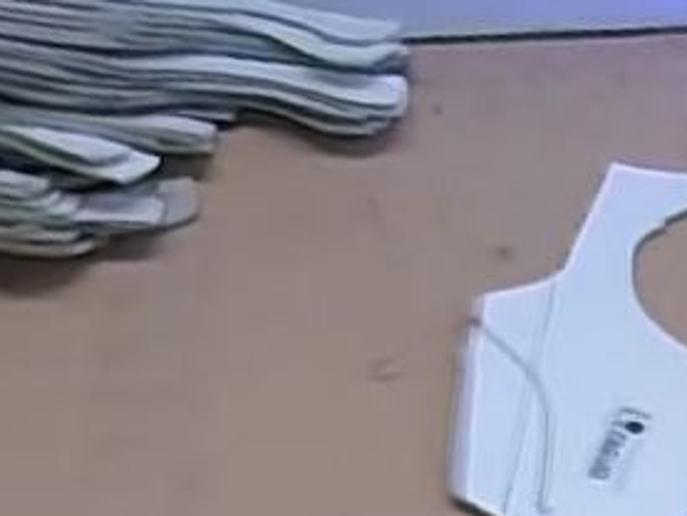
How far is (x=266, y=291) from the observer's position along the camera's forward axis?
545 millimetres

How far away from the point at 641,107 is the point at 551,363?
0.149 metres

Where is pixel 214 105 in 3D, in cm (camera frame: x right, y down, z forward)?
(-5.1, -6.0, 59.0)

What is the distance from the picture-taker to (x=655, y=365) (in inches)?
19.88

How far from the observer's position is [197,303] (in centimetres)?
54.2

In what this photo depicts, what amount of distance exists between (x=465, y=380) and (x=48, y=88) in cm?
19.4

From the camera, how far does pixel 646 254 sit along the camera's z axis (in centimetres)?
55.0

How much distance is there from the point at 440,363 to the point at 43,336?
14.0 centimetres

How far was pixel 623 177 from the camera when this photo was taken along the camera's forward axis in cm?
58.1

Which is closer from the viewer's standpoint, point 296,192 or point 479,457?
point 479,457

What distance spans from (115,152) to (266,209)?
0.062m

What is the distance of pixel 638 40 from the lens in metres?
0.649

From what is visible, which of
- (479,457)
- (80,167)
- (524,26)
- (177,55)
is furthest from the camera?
(524,26)

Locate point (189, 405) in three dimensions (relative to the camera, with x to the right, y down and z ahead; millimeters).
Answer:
(-52, 50, 506)

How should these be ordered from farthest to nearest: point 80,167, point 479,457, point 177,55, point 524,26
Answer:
point 524,26 > point 177,55 > point 80,167 > point 479,457

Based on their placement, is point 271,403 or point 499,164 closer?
point 271,403

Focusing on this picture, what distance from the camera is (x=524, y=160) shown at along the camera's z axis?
0.592 metres

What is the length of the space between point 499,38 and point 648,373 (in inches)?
8.21

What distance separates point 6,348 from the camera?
1.725ft

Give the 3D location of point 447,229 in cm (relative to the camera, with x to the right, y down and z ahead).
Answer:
(3.9, -1.1, 56.4)

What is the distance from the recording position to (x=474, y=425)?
491mm

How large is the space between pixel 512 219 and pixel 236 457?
0.149 metres

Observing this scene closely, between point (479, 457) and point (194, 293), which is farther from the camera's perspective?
point (194, 293)
